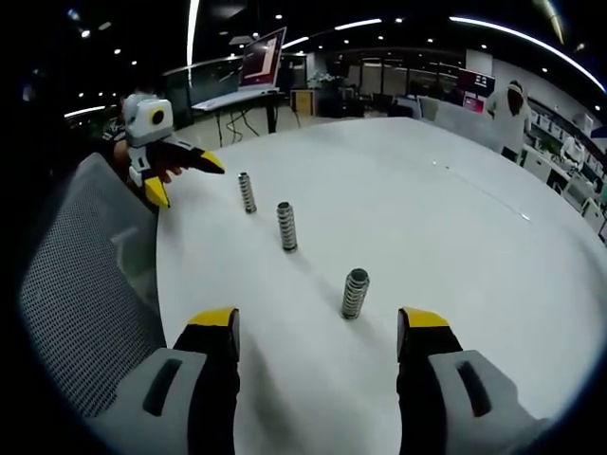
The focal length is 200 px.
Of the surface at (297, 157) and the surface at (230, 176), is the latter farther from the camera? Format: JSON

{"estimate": false}

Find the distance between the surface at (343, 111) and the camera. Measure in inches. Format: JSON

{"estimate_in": 164.1}

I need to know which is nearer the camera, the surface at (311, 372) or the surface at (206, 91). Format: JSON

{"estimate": "surface at (311, 372)"}

